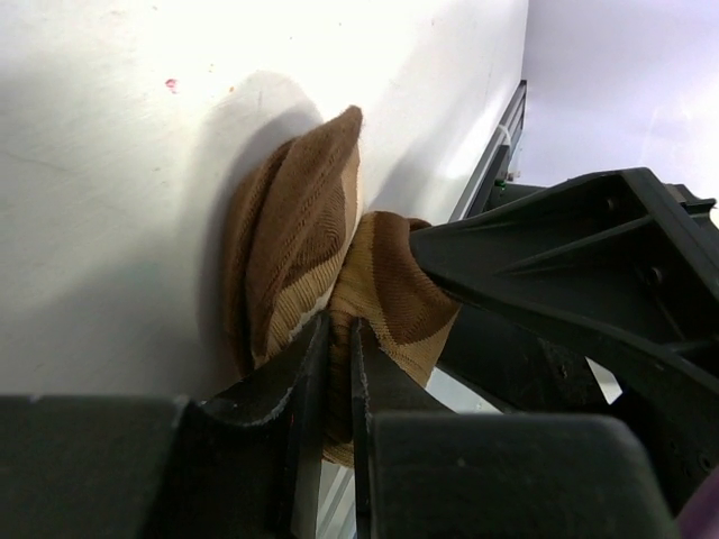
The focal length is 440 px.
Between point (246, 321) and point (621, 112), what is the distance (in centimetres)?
66.0

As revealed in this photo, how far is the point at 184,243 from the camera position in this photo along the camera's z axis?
0.311ft

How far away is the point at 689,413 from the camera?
0.347 ft

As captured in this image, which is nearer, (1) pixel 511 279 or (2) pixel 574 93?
(1) pixel 511 279

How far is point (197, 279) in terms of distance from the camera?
0.329ft

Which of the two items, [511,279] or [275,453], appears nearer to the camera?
[275,453]

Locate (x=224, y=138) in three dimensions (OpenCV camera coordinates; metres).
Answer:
(-0.031, -0.031, 0.101)

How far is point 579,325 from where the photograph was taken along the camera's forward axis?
0.388 feet

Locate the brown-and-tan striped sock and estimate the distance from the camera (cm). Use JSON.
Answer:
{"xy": [294, 230], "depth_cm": 10.8}

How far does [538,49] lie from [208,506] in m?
0.683

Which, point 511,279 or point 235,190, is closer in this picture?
point 235,190

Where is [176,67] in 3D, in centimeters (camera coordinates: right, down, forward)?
(-3.5, -4.0, 8.5)

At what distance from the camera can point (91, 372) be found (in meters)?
0.080

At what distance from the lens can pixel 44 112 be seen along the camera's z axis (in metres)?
0.065

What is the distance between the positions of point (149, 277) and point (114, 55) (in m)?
0.040

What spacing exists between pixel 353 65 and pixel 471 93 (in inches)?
8.07

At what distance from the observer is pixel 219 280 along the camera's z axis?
10.7 centimetres

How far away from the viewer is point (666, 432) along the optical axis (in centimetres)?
14.2
